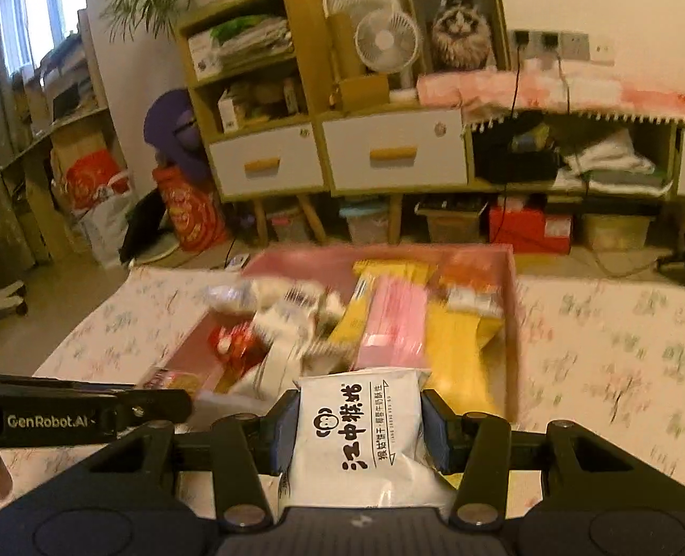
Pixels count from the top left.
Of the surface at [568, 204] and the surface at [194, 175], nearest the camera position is the surface at [568, 204].
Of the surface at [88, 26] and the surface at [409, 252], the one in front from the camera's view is the surface at [409, 252].
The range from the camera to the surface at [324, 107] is 104 centimetres.
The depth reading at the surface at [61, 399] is 11 centimetres.
